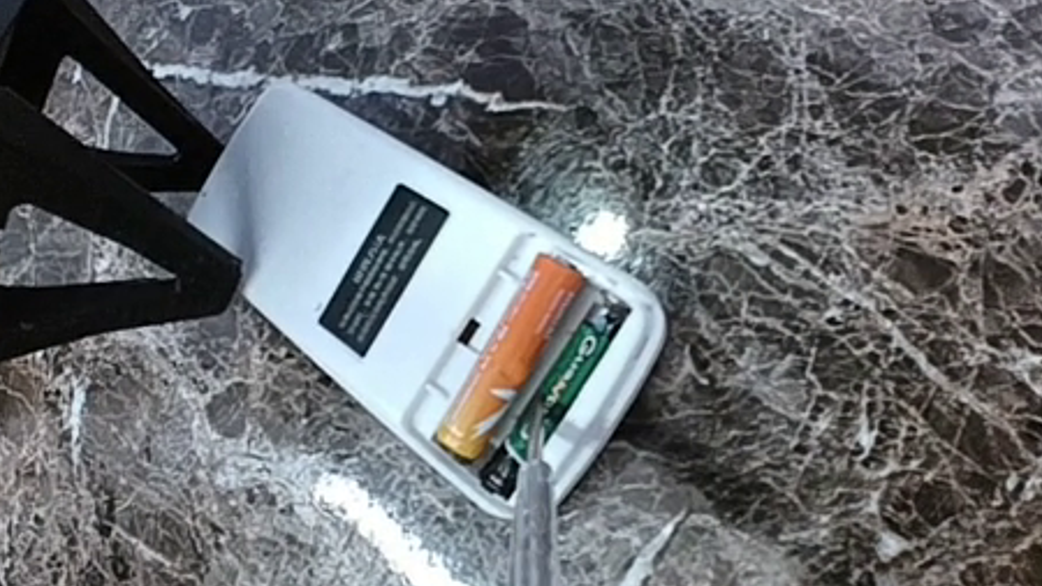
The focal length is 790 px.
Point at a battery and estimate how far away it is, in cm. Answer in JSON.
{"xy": [510, 357], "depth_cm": 15.3}
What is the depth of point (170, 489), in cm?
21.0
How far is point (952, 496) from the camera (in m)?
0.129
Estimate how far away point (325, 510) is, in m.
0.186
